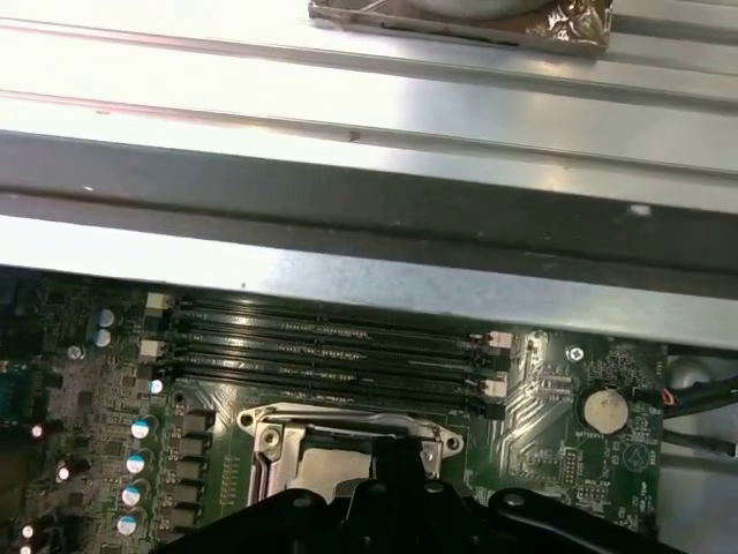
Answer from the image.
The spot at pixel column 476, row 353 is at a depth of 20 cm.
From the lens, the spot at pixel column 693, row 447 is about 22 cm away.
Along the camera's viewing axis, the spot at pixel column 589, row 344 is 21 cm out.
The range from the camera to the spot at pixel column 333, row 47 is 24 cm.
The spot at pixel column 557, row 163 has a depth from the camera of 24 cm.
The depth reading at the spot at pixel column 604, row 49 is 24 cm.
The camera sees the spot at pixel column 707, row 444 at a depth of 22 cm.
